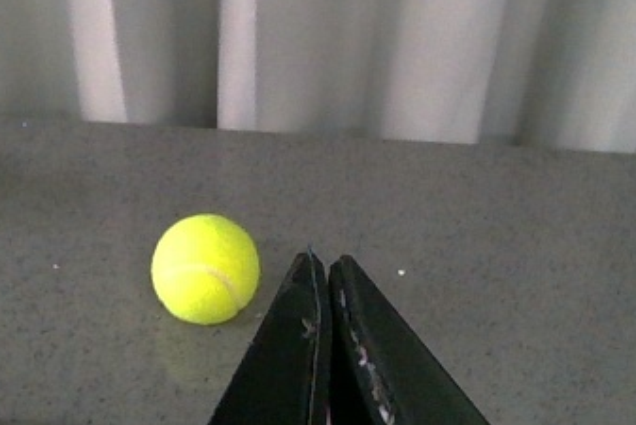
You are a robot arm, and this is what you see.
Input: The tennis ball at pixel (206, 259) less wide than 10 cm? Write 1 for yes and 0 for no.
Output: 1
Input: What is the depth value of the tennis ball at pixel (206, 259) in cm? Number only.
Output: 44.8
